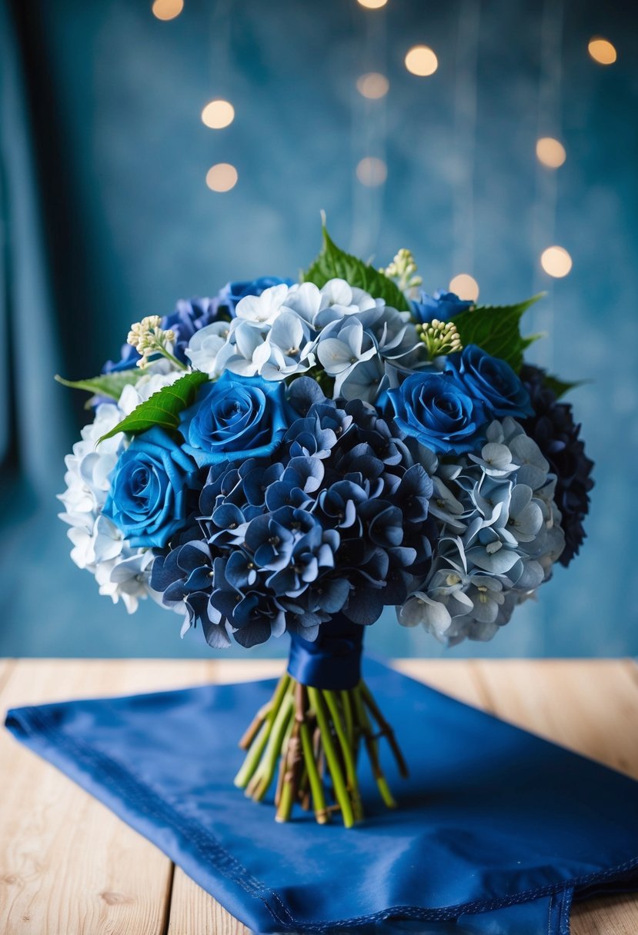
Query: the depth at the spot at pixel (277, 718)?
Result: about 88.9 cm
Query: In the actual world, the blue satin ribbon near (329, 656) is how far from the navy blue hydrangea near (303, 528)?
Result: about 13.1 cm
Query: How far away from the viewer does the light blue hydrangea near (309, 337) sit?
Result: about 79.2 cm
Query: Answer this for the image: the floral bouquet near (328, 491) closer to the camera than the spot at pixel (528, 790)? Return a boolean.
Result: true
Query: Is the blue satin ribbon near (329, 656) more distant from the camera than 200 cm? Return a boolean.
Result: false
